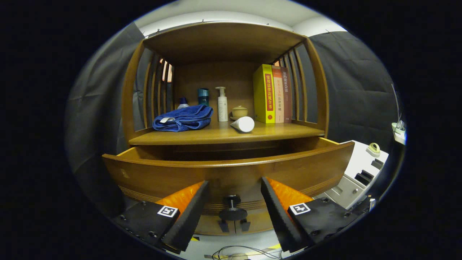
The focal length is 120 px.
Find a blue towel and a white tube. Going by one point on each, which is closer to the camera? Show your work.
Blue towel: pixel (190, 117), depth: about 34.8 cm
White tube: pixel (244, 124), depth: about 28.8 cm
Compare the depths: 28.8 < 34.8
Answer: white tube
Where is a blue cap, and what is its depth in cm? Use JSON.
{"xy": [203, 91], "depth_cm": 52.1}
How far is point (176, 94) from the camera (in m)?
0.553
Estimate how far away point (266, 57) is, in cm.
48.4
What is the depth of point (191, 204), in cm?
8.8
